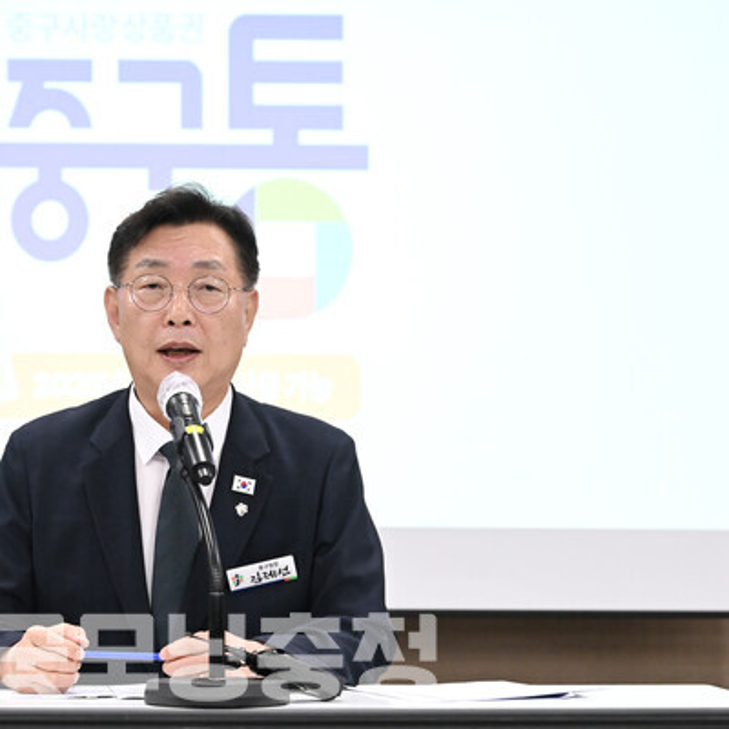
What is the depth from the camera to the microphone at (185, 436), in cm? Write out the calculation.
Edges: (170, 373), (208, 486)
Physical size across the line of sight ~ 13.4 cm
Size in pixels = sqrt((208 - 170)**2 + (486 - 373)**2) = 119 px
Focal length ~ 1760 px
Depth = focal length * physical size / size in pixels = 1760 * 13.4 / 119 = 198.2 cm
